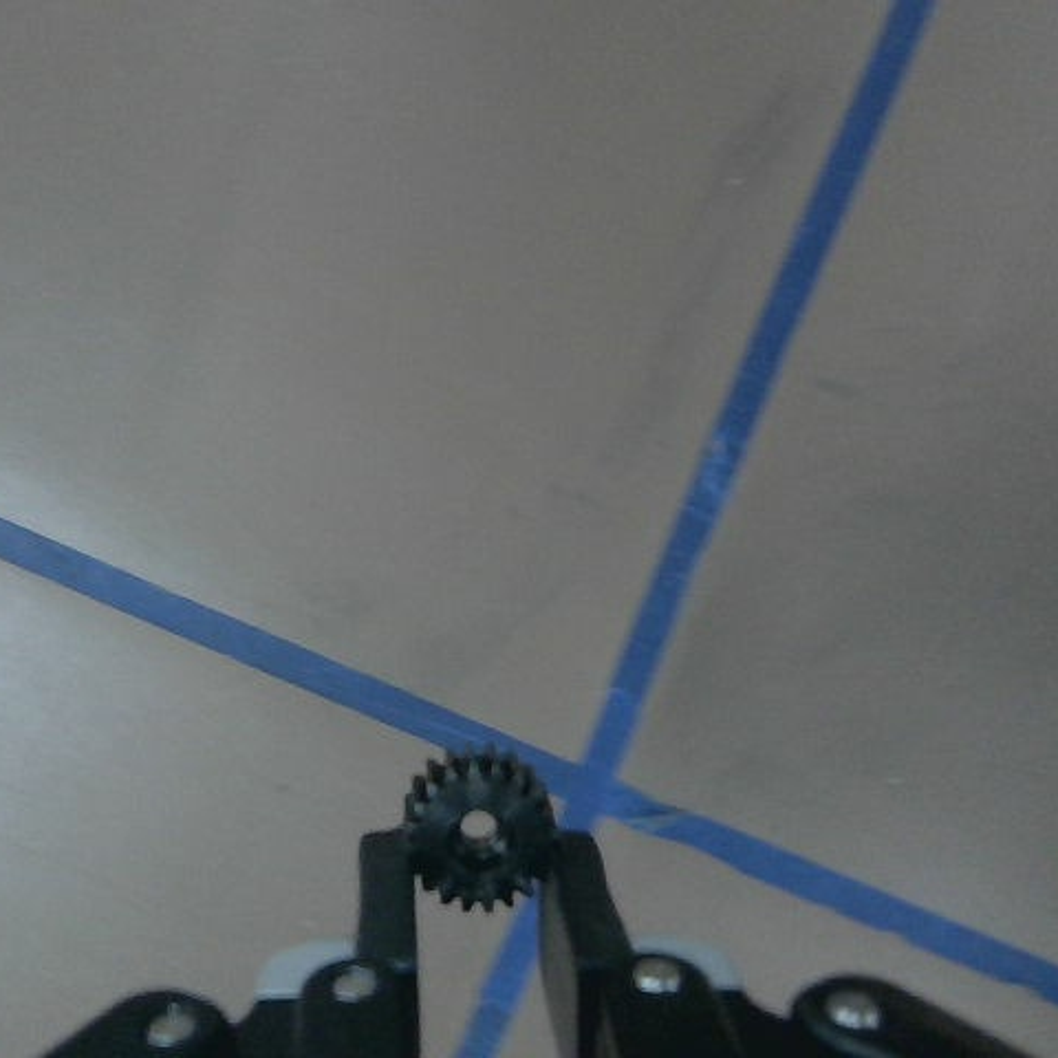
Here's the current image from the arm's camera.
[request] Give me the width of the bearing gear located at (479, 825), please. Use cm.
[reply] 2.1 cm.
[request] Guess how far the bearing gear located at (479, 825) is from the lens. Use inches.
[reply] 6.0 in.
